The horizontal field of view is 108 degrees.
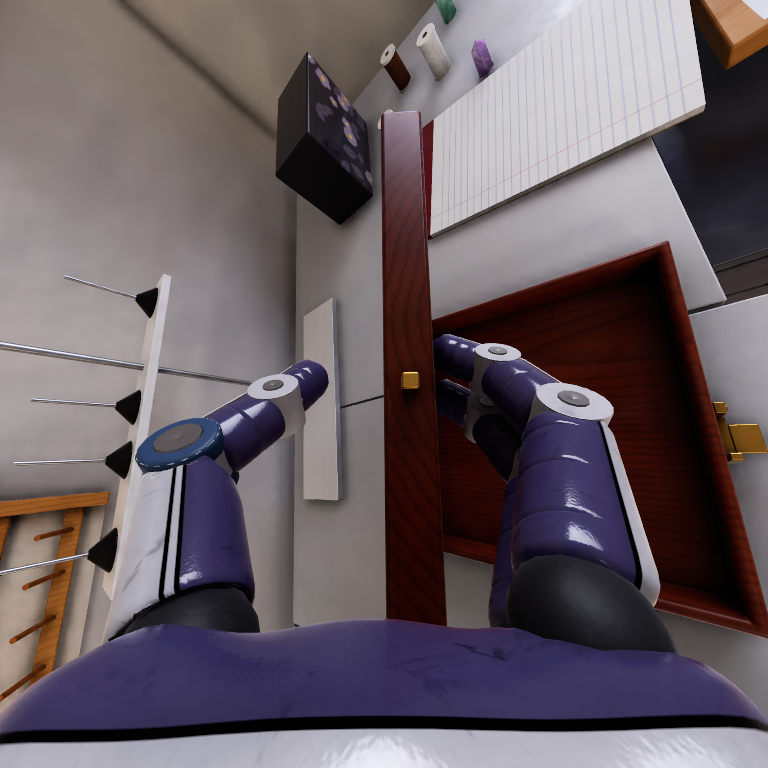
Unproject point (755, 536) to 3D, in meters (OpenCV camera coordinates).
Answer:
(0.260, 0.107, 0.193)

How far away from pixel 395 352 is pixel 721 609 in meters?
0.28

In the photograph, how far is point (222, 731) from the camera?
2.3 centimetres

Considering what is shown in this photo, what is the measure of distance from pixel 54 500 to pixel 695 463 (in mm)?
651

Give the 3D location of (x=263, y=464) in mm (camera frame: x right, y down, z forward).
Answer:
(-241, 161, 552)

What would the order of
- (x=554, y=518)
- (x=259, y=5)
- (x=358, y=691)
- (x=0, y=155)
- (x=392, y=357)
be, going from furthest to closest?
(x=259, y=5) > (x=0, y=155) > (x=392, y=357) > (x=554, y=518) > (x=358, y=691)

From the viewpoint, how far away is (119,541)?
0.893ft

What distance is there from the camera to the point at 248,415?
0.09 meters

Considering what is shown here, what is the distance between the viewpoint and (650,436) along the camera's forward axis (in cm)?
22.9

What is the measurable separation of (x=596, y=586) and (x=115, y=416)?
0.56 meters

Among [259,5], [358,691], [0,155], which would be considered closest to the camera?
[358,691]

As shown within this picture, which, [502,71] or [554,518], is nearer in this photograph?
[554,518]

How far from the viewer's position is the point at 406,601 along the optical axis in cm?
8.8

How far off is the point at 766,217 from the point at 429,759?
50.3cm

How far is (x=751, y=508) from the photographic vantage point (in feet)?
0.64

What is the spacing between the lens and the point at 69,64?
0.46 metres

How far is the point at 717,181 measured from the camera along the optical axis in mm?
307

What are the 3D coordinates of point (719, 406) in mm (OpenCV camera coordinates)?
(238, 16, 196)

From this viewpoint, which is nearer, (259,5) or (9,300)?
(9,300)

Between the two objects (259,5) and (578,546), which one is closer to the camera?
(578,546)

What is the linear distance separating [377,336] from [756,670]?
47.2 centimetres

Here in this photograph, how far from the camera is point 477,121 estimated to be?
1.291 ft

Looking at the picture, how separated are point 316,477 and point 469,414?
44.3 cm
